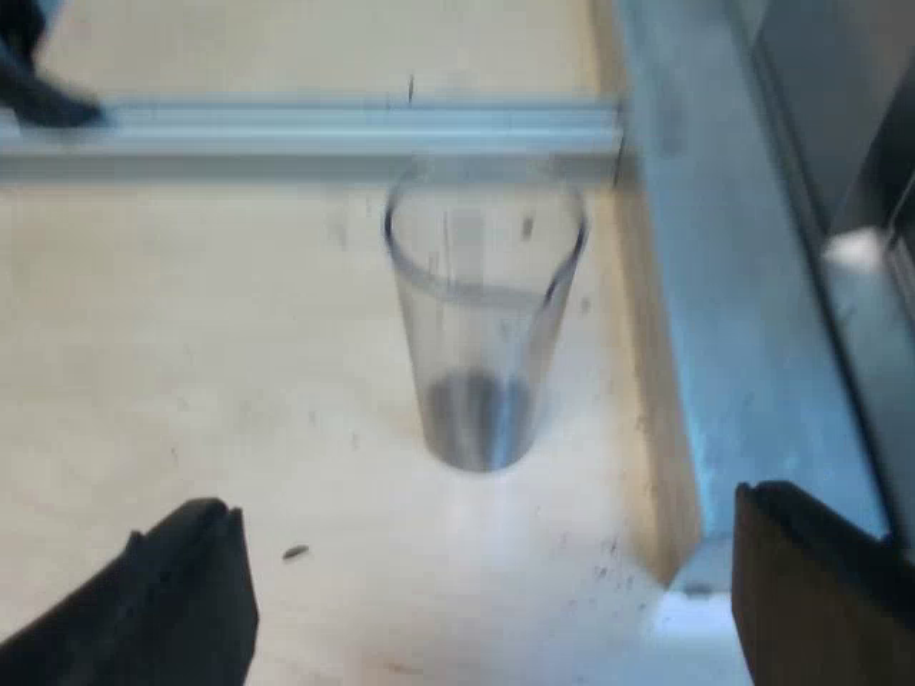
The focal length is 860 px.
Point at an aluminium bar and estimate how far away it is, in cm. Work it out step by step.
Position in the image: (147, 139)
Edges: (310, 101), (311, 178)
Apparent span = sqrt((311 - 310)^2 + (178 - 101)^2) = 77 px
Actual span: about 3.1 cm
Distance = focal length * actual span / apparent span = 860 * 3.1 / 77 = 34.6 cm
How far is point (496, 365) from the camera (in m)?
0.23
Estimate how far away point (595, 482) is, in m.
0.29
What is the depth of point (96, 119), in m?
0.36
